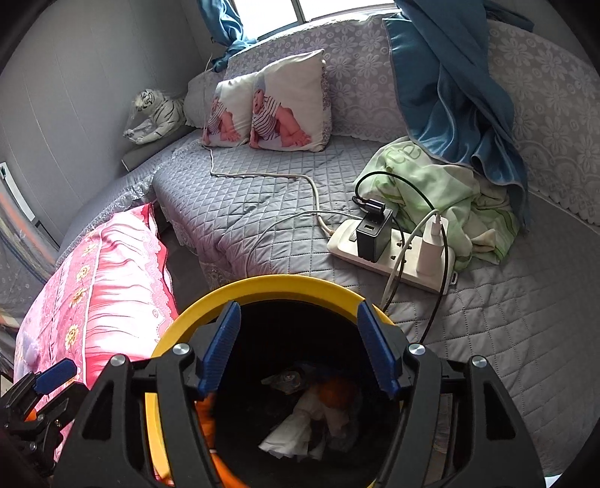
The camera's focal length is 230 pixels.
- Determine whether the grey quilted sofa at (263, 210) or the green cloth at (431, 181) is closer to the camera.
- The green cloth.
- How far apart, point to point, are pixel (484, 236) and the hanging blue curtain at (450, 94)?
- 13.2 inches.
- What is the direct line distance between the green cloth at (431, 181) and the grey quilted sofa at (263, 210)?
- 14.2 inches.
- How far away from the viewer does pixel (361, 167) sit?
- 22.7 inches.
